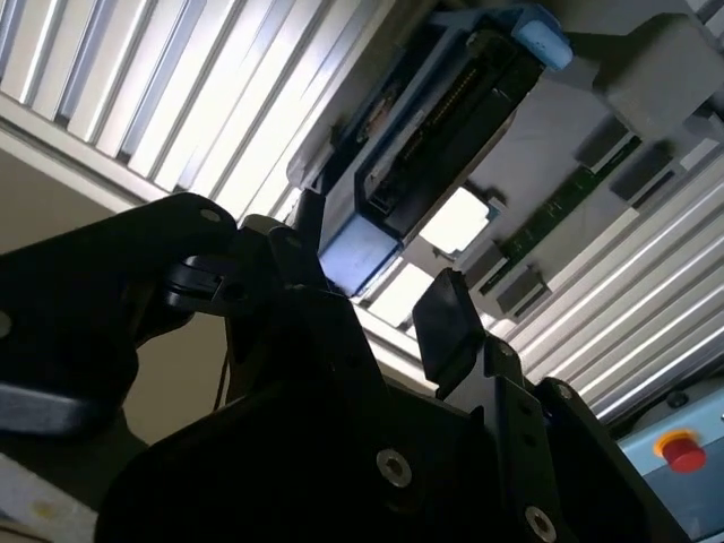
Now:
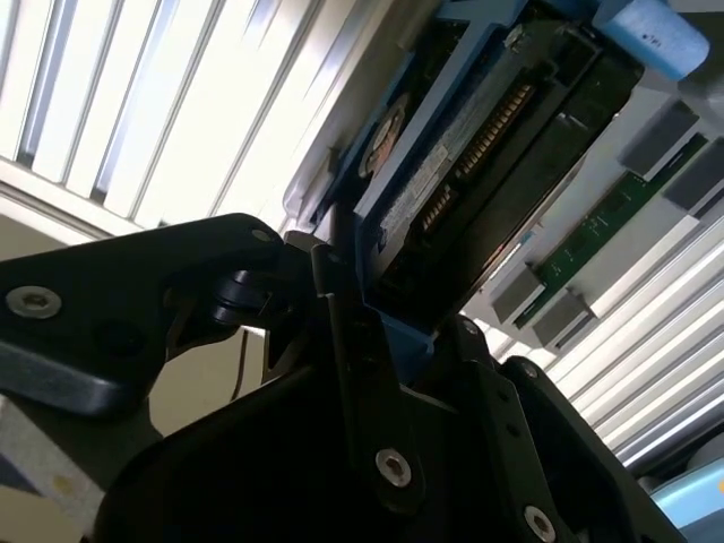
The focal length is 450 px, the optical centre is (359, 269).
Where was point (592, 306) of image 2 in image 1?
[548, 282]
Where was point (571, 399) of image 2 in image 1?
[530, 367]
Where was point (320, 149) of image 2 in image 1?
[322, 128]
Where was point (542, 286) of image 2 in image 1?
[505, 259]
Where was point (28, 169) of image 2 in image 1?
[64, 129]
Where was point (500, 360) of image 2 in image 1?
hidden
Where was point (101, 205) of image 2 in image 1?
[125, 165]
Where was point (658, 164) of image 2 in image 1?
[604, 159]
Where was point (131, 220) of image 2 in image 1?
[151, 180]
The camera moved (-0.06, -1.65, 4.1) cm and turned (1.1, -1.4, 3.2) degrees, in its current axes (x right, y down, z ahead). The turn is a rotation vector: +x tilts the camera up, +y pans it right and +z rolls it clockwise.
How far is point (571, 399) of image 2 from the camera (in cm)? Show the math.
Same point in image 1: (530, 367)
Lens distortion: small
Corrected for the turn = (530, 367) rotated by (-1.1, 1.4, -3.2) degrees = (549, 367)
Disparity in y = 367 − 399 = -32 px
Pixels from centre = 367 − 269 = 98 px
Depth = (focal length × move down − pixels from centre × move ahead) ÷ disparity = (450 × (-1.65) − 98 × 4.1) ÷ (-32) = (-742.5 − 401.8) ÷ (-32) = -1144.3 ÷ (-32) = 35.8 cm
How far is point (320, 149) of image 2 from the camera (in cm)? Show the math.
Same point in image 1: (322, 128)
Lens distortion: small
Corrected for the turn = (322, 128) rotated by (-1.1, 1.4, -3.2) degrees = (326, 140)
Disparity in y = 140 − 149 = -9 px, too small to triangulate
Depth ≈ 23.9 cm
